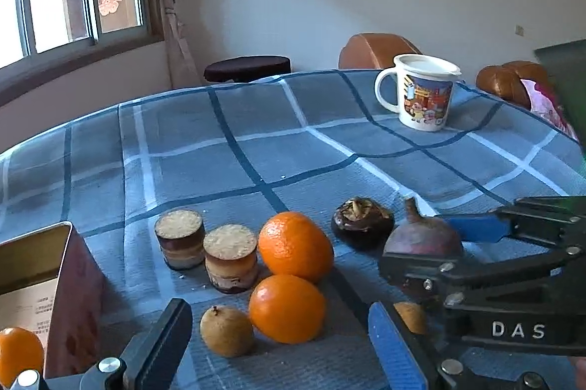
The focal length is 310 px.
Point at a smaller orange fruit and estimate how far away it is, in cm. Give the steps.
Location: (288, 307)
Edge pixels: (250, 298), (323, 319)
Span in the image = sqrt((323 - 250)^2 + (319 - 298)^2) = 76 px
Physical span ≈ 3.9 cm
Distance from the camera = focal length * physical span / span in the image = 310 * 3.9 / 76 = 15.9 cm
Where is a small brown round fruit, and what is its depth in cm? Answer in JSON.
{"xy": [226, 330], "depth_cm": 14.3}
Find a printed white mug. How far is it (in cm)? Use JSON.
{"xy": [426, 80], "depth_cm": 33.8}
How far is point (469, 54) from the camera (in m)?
1.941
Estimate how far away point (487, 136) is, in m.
0.346
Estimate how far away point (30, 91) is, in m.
0.901
